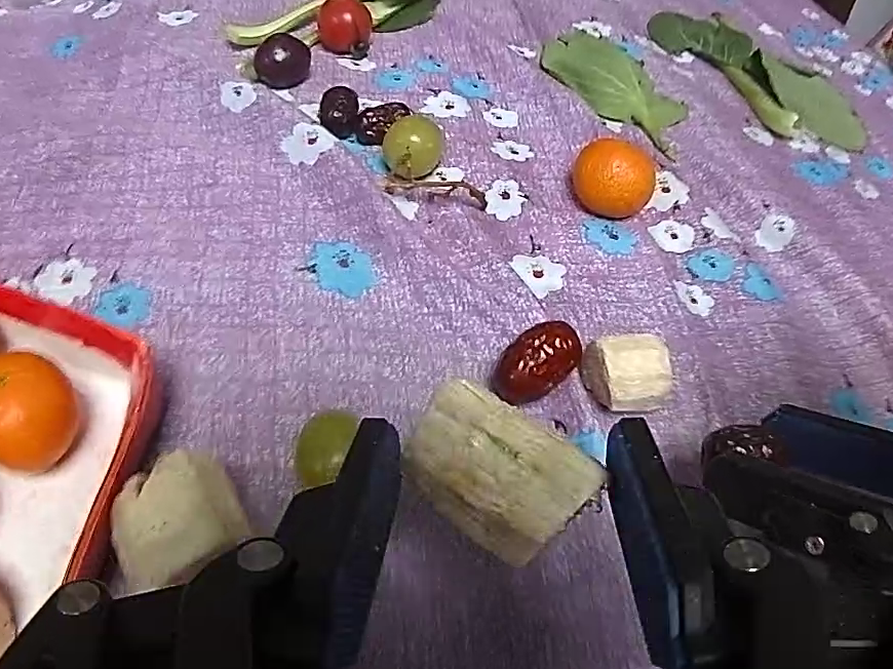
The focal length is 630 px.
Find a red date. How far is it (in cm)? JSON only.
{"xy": [546, 352], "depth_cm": 19.7}
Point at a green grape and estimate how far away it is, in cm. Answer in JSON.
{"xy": [416, 144], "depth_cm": 25.5}
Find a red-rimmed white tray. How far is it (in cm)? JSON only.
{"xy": [45, 551], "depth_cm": 12.9}
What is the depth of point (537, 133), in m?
0.31
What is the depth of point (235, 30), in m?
0.31
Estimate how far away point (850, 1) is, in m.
1.47
